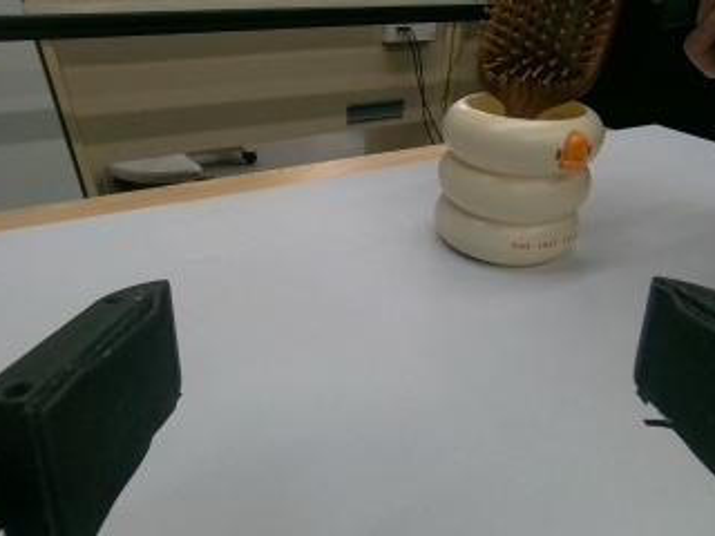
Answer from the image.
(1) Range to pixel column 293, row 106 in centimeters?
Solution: ~147.6 cm
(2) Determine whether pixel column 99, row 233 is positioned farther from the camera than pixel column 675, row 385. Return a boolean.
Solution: true
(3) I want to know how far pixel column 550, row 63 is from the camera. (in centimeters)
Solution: ~30.4 cm
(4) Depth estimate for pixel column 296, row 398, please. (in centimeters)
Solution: ~23.2 cm
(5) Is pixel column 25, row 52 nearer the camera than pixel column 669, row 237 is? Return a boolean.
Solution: false
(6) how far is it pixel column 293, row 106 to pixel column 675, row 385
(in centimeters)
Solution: ~150.7 cm
